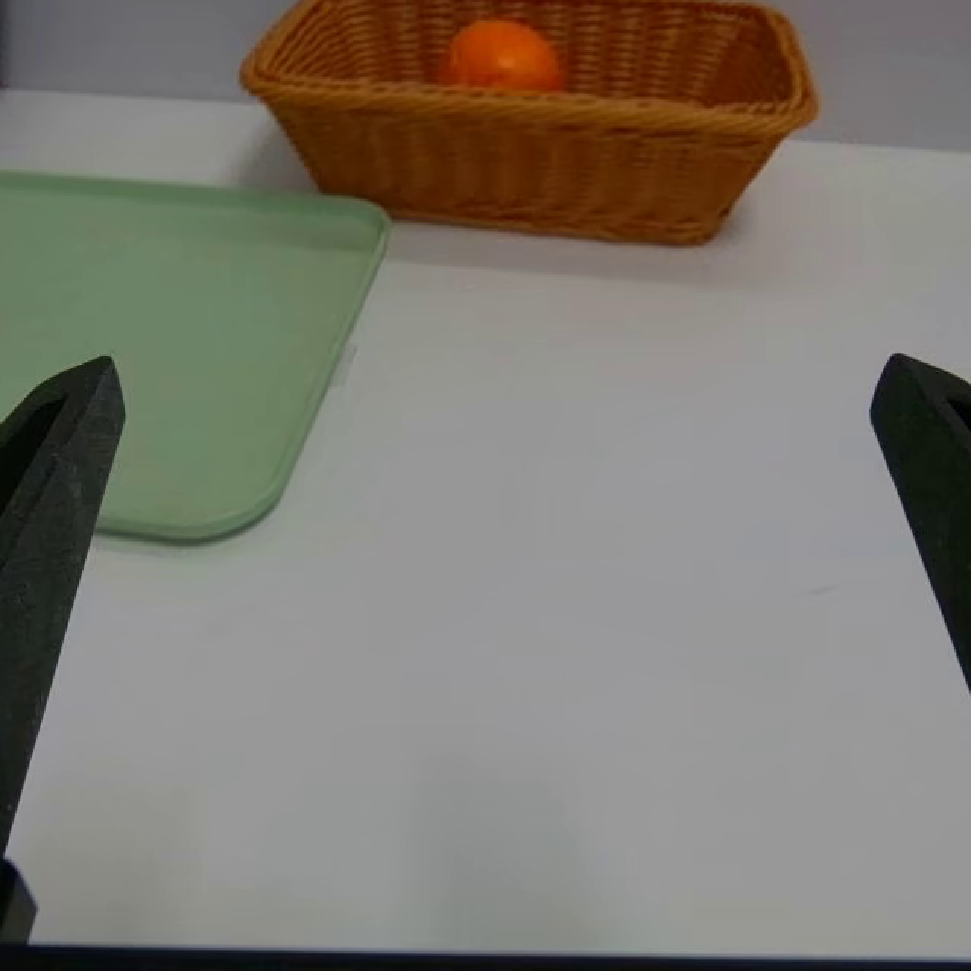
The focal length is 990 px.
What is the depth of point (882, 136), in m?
0.644
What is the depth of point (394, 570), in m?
0.352
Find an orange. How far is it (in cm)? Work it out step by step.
Position in the image: (499, 49)
Opposite edges: (449, 50), (557, 59)
Size in the image = √((557 − 449)² + (59 − 50)²) = 108 px
Actual size ≈ 6.1 cm
Depth = focal length × actual size / size in the image = 990 × 6.1 / 108 = 55.9 cm
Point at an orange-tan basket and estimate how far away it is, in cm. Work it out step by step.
Position in the image: (614, 160)
Opposite edges: (253, 94), (797, 128)
Size in the image = √((797 − 253)² + (128 − 94)²) = 545 px
Actual size ≈ 26.3 cm
Depth = focal length × actual size / size in the image = 990 × 26.3 / 545 = 47.8 cm
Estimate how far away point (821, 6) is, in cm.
60.3
